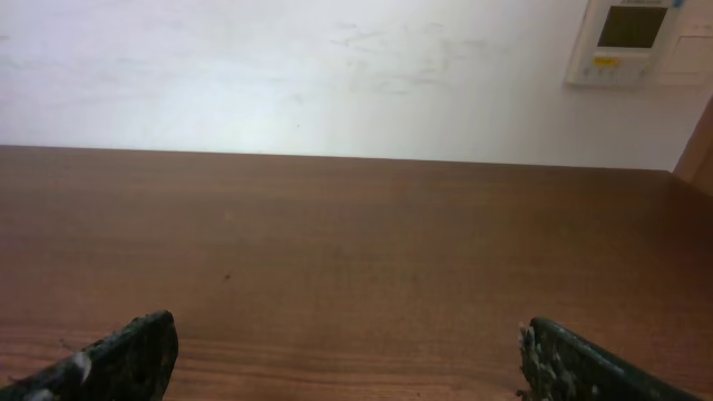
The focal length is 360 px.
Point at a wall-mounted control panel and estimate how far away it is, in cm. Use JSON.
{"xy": [618, 40], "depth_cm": 52.6}
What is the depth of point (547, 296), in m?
0.35
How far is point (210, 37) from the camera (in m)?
0.54
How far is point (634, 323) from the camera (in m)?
0.32
